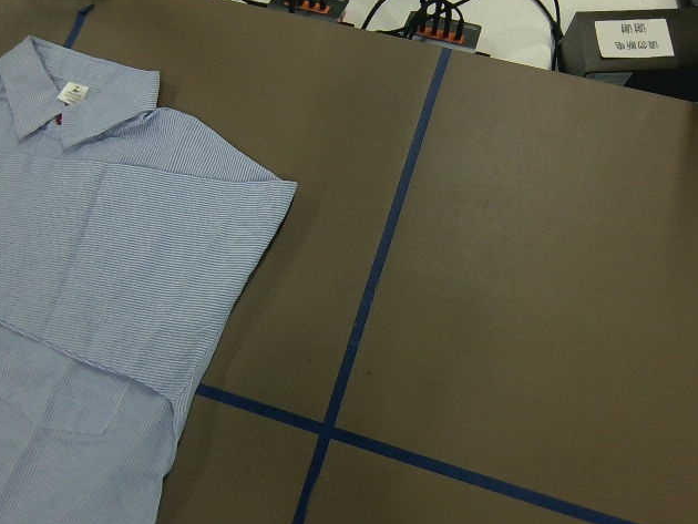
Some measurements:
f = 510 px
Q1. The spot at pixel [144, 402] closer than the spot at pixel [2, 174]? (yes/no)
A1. Yes.

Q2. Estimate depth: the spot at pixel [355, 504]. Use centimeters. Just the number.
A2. 42.1

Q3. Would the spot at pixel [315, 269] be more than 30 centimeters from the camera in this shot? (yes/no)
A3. Yes.

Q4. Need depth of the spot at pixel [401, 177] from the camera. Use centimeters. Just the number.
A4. 49.8

